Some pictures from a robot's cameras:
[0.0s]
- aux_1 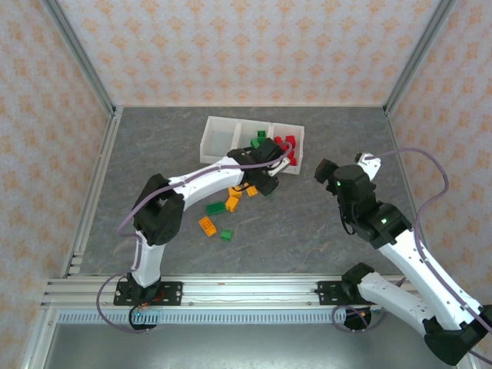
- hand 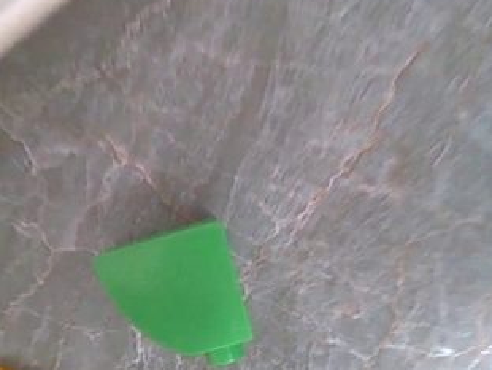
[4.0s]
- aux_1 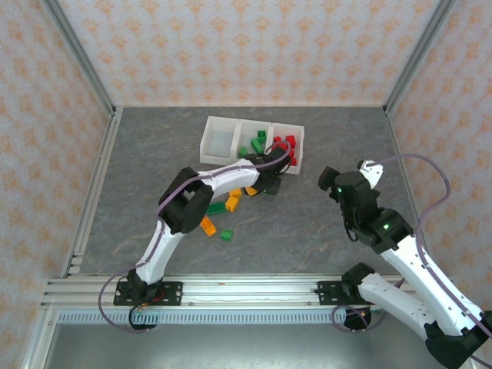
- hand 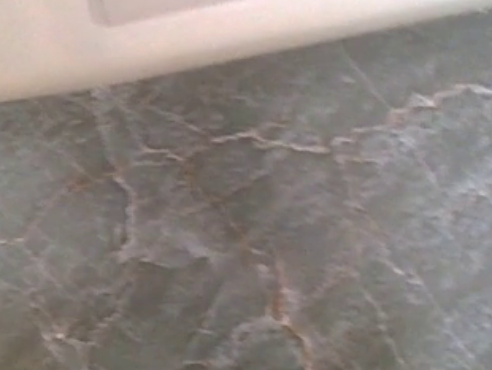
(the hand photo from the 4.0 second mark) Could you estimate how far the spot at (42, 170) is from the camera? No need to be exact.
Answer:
3 inches from the camera.
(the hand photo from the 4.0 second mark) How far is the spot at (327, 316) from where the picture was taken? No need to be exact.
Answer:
That's 4 inches.
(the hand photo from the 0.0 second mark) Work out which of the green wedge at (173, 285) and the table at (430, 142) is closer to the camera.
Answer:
The green wedge sits closer.
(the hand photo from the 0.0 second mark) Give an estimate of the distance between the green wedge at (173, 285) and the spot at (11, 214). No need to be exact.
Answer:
They're about 2 inches apart.
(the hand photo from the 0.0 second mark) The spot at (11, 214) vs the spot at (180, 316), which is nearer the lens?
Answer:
The spot at (180, 316) is closer to the camera.
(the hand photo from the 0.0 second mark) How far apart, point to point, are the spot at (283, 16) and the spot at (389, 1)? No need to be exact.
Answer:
Close to 1 inch.
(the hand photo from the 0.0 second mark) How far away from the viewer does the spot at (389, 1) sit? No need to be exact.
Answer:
I'd estimate 7 inches.
